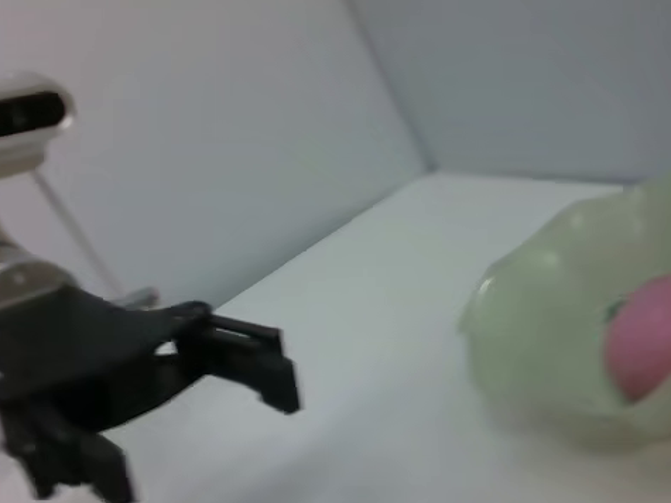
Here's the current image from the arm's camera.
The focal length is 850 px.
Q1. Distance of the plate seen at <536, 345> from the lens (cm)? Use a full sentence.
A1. The depth of the plate seen at <536, 345> is 47.8 centimeters.

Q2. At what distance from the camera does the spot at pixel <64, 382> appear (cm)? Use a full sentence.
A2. The camera sees the spot at pixel <64, 382> at a depth of 34.3 centimeters.

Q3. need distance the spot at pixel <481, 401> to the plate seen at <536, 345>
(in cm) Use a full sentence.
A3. The Euclidean distance from the spot at pixel <481, 401> to the plate seen at <536, 345> measures 4.8 centimeters.

